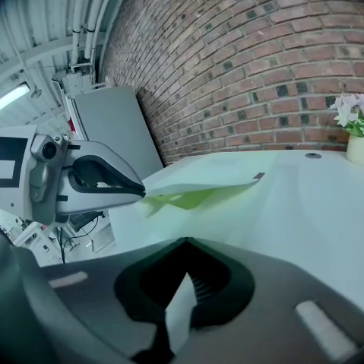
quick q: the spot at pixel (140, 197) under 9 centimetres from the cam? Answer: no
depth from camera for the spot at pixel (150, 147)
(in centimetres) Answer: approximately 99.4 centimetres
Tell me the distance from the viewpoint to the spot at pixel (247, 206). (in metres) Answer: approximately 0.202 metres
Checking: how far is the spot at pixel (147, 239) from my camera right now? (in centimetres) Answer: approximately 20.7 centimetres
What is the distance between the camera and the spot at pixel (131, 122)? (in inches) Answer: approximately 33.9 inches
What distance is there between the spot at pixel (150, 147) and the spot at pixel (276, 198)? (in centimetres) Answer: approximately 99.8 centimetres
